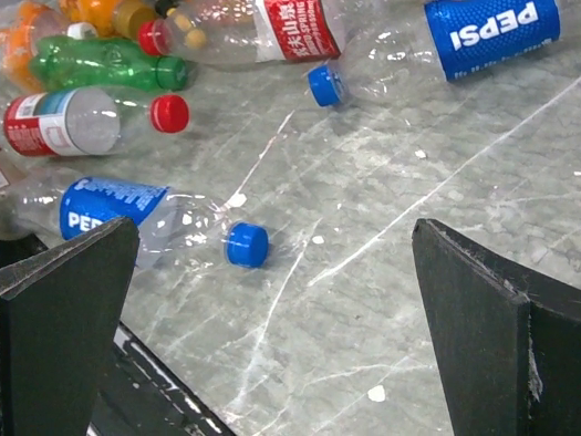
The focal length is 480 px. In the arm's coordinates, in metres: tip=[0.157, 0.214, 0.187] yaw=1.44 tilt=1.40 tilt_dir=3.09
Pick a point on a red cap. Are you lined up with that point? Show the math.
Red cap: pixel (168, 106)
Spot straight below the gripper: (401, 333)
Offset right in the picture ≈ -0.162 m
Offset up in the picture ≈ 0.182 m
Picture right, in the arm's axes = (cos(yaw), sin(yaw)) = (cos(1.44), sin(1.44)) = (0.130, 0.991)
Picture up, in the arm's axes = (-sin(yaw), cos(yaw)) = (-0.991, 0.130)
Move = offset right · picture right + offset up · picture up = -0.162 · (0.130, 0.991) + 0.182 · (-0.991, 0.130) = (-0.201, -0.137) m
New position = tip + move = (0.157, 0.214) + (-0.201, -0.137) = (-0.044, 0.077) m
Distance to move = √((-0.201)² + (-0.137)²) = 0.243 m
Lined up (within 0.02 m)? 0.243 ≥ 0.02, so no
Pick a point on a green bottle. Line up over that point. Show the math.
Green bottle: pixel (74, 62)
Spot straight below the gripper: (401, 333)
Offset right in the picture ≈ -0.274 m
Offset up in the picture ≈ 0.258 m
Picture right, in the arm's axes = (cos(yaw), sin(yaw)) = (cos(1.44), sin(1.44)) = (0.130, 0.991)
Picture up, in the arm's axes = (-sin(yaw), cos(yaw)) = (-0.991, 0.130)
Move = offset right · picture right + offset up · picture up = -0.274 · (0.130, 0.991) + 0.258 · (-0.991, 0.130) = (-0.291, -0.238) m
New position = tip + move = (0.157, 0.214) + (-0.291, -0.238) = (-0.134, -0.024) m
Distance to move = √((-0.291)² + (-0.238)²) = 0.376 m
Already lined up (within 0.02 m)? 0.376 ≥ 0.02, so no
